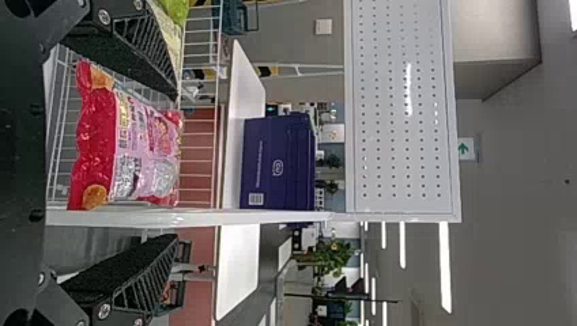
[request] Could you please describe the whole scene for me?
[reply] The view is turned on its side, with black gripper fingers at the left edge near a white wire rack holding a red and pink packet and part of a green one. Behind the rack are a dark blue box on a white surface and a white panel full of small holes. Further back is an indoor room with green plants, bright strip lights and a green sign.
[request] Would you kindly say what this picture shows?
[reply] A sideways view from a gripper shows a shiny red and pink bag in a white wire rack, with an indoor space behind it.
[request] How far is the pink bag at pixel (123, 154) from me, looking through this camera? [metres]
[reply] Approximately 0.36 m.
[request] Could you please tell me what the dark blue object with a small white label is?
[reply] A dark blue box
